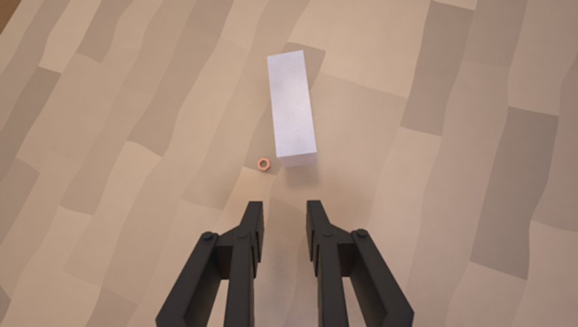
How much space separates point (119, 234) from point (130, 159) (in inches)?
2.59

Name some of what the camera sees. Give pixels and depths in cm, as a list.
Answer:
- block [292, 110]: 16.5 cm
- nut [261, 161]: 19.7 cm

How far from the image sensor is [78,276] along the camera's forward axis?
20.0 centimetres

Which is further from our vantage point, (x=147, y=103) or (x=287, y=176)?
(x=147, y=103)

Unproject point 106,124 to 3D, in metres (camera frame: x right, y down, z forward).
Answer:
(-0.175, -0.038, 0.227)

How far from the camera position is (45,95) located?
0.800 feet

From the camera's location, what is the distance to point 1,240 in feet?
0.711

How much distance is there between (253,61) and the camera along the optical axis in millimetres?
220

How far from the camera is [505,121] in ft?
0.597

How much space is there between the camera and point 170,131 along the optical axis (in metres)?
0.217

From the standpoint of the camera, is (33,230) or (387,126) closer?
(387,126)

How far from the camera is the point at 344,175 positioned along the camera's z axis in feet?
0.620

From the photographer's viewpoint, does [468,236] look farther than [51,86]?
No

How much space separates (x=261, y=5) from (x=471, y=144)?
223 mm

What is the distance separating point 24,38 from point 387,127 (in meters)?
0.395

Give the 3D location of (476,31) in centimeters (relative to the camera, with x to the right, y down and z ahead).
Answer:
(15.7, -11.1, 19.9)

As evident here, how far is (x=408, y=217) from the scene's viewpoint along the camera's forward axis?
17.7cm
